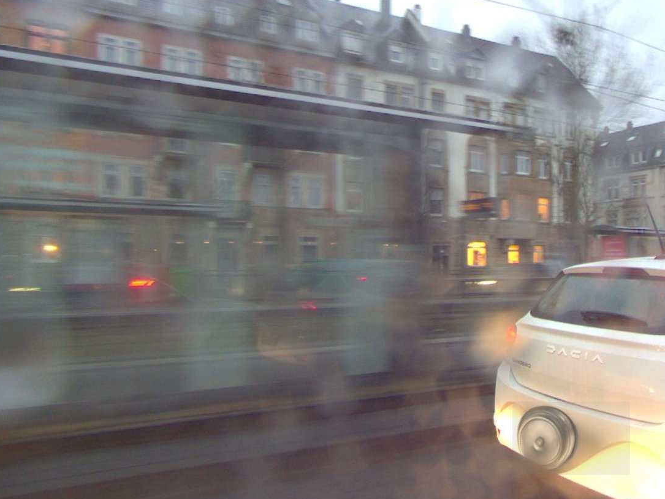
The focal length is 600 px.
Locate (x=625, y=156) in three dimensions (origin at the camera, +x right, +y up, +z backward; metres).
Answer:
(33.53, 10.26, -66.26)

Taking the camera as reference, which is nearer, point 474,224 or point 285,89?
point 285,89

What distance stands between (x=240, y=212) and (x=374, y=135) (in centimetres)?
156

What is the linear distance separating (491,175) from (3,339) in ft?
149

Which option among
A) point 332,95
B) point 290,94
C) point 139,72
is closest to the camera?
point 139,72

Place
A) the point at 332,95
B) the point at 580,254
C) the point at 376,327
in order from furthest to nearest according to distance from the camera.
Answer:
1. the point at 580,254
2. the point at 376,327
3. the point at 332,95

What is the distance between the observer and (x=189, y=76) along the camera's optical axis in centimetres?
459

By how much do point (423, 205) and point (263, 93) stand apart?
1.80 metres

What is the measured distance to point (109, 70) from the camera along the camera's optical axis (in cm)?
440

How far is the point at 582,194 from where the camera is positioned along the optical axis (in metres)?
7.33

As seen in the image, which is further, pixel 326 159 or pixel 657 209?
pixel 657 209

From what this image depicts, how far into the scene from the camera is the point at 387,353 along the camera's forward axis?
19.1 ft

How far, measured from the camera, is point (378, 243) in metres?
5.94

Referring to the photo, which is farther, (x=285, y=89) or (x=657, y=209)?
(x=657, y=209)

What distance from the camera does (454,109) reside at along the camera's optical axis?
5.67 m

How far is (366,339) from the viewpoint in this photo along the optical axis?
214 inches

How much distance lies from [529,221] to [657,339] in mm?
46879

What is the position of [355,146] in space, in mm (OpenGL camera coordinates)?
(222, 885, -5428)

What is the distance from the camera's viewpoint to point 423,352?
5.68m

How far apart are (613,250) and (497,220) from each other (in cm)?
2374

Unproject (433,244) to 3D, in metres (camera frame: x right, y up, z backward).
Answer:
(0.98, 0.05, -5.72)

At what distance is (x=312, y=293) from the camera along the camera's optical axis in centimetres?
510

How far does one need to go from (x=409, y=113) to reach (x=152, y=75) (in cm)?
227
